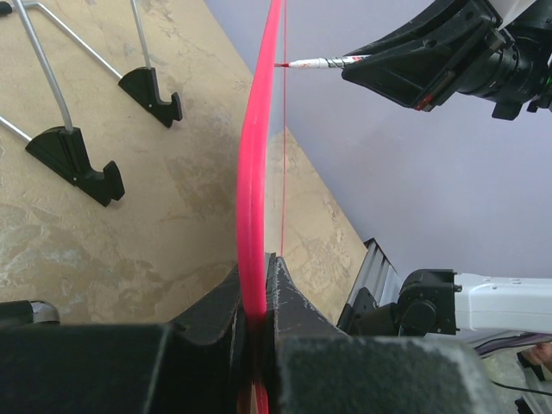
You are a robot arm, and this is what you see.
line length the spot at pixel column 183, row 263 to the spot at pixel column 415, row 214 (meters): 0.527
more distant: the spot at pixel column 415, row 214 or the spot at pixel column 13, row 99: spot at pixel column 415, row 214
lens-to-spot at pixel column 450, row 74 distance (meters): 0.309
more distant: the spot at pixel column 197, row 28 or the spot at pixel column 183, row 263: spot at pixel column 197, row 28
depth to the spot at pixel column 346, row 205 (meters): 0.733
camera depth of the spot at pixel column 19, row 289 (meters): 0.208
